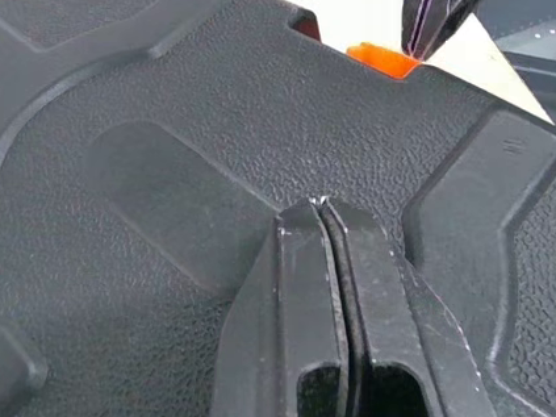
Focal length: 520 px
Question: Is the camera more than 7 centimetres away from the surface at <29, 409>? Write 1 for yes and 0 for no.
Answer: 1

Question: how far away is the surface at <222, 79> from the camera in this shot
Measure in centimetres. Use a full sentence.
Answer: In this image, the depth of the surface at <222, 79> is roughly 14.0 centimetres.

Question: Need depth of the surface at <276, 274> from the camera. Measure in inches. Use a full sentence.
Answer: The surface at <276, 274> has a depth from the camera of 2.8 inches.

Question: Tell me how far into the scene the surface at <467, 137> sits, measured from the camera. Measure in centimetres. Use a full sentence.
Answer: The camera sees the surface at <467, 137> at a depth of 11.6 centimetres.

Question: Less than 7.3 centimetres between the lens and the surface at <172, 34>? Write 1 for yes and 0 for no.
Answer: 0

